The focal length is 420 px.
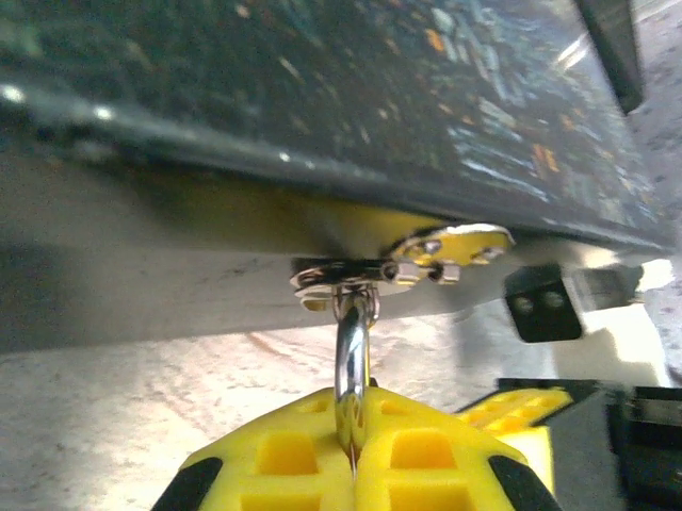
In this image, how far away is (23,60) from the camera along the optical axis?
0.03 metres

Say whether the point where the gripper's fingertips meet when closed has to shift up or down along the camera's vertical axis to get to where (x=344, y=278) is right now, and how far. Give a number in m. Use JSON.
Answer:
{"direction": "up", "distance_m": 0.030}

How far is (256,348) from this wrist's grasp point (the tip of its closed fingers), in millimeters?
69

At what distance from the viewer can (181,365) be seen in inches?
5.28

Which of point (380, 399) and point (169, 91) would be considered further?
point (380, 399)

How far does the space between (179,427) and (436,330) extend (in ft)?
0.47

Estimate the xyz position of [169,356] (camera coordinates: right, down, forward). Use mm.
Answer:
(-54, 32, 132)

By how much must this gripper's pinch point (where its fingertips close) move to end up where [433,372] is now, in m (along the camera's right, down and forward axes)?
(0.048, 0.028, 0.129)

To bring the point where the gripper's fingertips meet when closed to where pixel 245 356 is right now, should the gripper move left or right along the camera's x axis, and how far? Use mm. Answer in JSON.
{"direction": "left", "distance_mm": 35}

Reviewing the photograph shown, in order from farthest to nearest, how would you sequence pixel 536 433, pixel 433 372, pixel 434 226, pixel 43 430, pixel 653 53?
pixel 653 53 > pixel 433 372 > pixel 536 433 > pixel 43 430 > pixel 434 226

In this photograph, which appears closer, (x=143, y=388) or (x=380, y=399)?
(x=380, y=399)

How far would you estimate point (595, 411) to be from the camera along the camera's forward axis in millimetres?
150

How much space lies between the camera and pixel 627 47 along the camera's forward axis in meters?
0.34

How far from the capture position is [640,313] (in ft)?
0.56

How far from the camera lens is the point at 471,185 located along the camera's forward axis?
6.3 centimetres

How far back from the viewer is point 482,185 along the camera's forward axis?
65 millimetres

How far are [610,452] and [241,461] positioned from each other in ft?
0.48

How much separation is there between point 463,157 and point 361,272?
0.03 metres

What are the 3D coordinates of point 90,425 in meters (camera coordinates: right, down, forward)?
(-0.069, 0.047, 0.114)

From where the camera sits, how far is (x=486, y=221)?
65mm

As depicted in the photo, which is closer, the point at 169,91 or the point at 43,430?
the point at 169,91

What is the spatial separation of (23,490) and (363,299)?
101 mm

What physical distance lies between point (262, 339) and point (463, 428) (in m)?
0.10

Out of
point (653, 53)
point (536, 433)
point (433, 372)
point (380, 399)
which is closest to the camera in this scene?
point (380, 399)

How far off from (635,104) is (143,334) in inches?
16.38

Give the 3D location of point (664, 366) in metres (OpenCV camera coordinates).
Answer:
(0.124, 0.042, 0.158)

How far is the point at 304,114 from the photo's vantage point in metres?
0.05
